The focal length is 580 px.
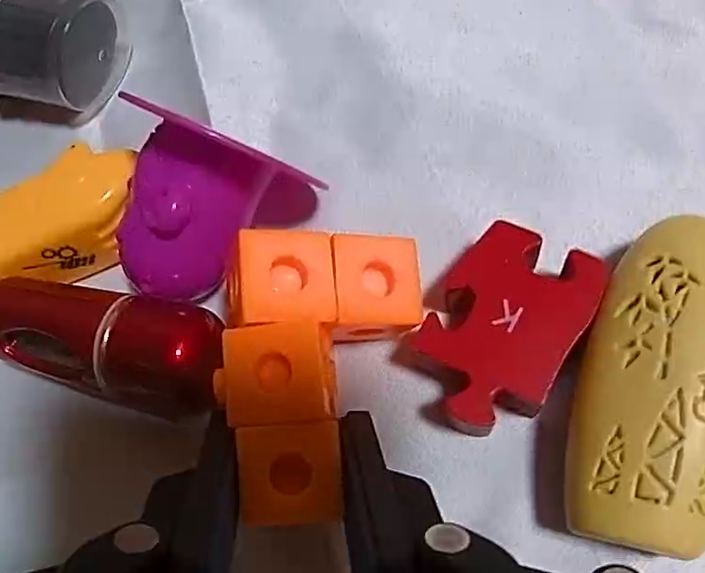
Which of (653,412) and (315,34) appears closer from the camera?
(653,412)

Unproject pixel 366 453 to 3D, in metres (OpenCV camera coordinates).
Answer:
(0.003, 0.030, 0.101)

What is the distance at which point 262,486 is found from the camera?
104 mm

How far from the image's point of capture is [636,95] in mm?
151

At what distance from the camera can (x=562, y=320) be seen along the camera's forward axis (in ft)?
0.389

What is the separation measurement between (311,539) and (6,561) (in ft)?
0.296

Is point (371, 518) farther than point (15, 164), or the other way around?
point (15, 164)

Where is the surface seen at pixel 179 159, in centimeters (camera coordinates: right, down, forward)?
(-4.0, -2.9, 12.6)

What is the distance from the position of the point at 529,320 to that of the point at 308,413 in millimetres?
51

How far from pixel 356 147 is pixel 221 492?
0.104 m

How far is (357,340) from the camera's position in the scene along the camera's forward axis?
0.133 m

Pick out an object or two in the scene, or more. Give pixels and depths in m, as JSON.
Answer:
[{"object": "orange blocks", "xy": [302, 315], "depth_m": 0.114}, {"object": "red tube", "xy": [106, 348], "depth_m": 0.123}, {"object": "cloth", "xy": [490, 72], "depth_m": 0.161}]

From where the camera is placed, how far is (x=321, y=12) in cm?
18.1

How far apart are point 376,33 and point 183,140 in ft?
0.272

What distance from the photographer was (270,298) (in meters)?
0.113

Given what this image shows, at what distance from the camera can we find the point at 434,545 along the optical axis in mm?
76

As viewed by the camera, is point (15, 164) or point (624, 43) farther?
point (15, 164)

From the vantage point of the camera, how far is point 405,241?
4.90 inches
